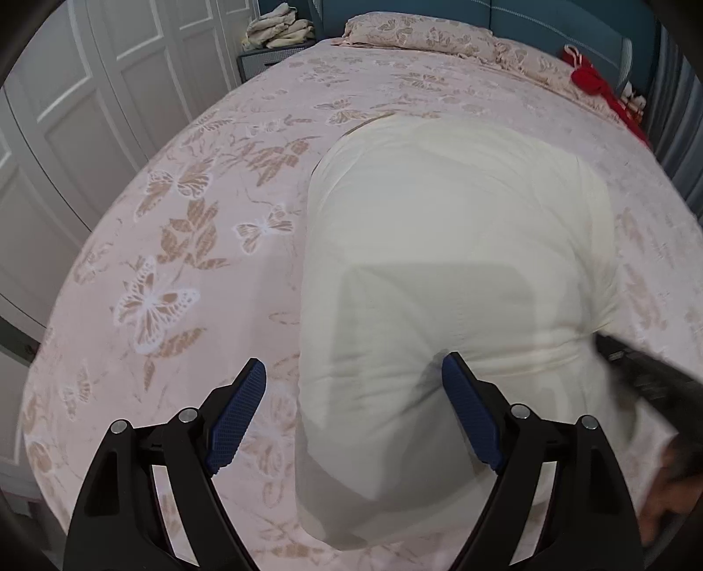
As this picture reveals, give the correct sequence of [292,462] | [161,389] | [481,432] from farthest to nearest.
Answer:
1. [161,389]
2. [292,462]
3. [481,432]

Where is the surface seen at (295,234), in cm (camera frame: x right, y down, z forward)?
(-5.7, -5.2, 26.6)

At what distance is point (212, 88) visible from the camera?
1028 mm

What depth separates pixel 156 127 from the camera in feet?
2.622

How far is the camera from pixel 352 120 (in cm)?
39.5

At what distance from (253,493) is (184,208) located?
1.079 ft

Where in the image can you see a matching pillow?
(421, 37)

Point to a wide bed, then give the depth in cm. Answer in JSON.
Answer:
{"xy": [229, 185], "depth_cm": 31.3}

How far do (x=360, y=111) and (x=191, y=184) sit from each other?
31.2 centimetres

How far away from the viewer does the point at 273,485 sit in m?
0.151

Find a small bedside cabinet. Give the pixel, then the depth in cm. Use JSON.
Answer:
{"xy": [259, 61], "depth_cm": 109.3}

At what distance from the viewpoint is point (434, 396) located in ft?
0.348

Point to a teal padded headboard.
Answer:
(548, 22)

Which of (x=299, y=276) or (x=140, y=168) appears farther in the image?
(x=140, y=168)

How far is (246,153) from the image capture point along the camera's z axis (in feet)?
1.156

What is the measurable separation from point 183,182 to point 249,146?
0.115 meters

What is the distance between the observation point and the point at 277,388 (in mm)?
191

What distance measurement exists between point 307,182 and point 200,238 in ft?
0.470

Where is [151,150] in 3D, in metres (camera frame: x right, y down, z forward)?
(-0.863, -0.583, 0.822)

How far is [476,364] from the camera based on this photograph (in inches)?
4.48

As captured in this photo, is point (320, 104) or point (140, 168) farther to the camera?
point (140, 168)
